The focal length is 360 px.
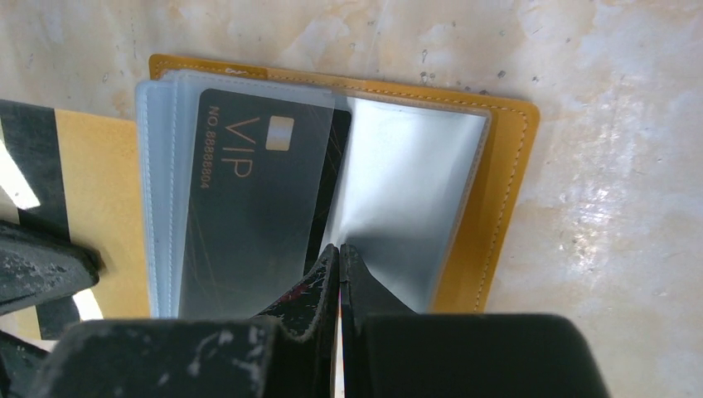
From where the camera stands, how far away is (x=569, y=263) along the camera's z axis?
123mm

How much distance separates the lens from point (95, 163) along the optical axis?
0.103 meters

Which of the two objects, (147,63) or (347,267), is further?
(147,63)

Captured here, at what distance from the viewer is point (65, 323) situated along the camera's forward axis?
12.3cm

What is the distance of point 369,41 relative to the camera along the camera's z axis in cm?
12.8

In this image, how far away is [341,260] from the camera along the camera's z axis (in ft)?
0.410

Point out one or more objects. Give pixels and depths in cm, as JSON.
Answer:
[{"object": "dark credit card", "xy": [258, 208], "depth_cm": 14.3}]

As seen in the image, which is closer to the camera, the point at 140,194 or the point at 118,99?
the point at 140,194

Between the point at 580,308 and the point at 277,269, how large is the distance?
0.381 feet

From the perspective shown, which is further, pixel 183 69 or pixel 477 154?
pixel 183 69

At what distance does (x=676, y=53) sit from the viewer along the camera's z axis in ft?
0.319

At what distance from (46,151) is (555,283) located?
165mm

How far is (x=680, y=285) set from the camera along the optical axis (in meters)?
0.112

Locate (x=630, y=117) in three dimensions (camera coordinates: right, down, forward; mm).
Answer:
(82, -25, 105)

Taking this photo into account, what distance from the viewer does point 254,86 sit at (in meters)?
0.134

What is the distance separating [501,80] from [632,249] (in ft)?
0.226

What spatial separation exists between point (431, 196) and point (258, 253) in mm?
74

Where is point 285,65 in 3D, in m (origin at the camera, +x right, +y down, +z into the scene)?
(-0.027, -0.054, 0.143)
